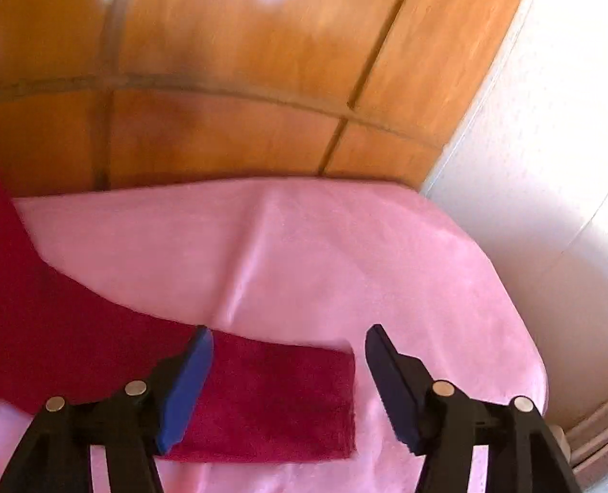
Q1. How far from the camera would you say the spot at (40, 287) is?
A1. 0.174 metres

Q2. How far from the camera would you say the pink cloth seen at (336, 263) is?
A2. 0.312 metres

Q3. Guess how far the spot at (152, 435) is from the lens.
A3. 0.055 metres

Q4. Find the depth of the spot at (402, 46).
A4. 0.346 metres

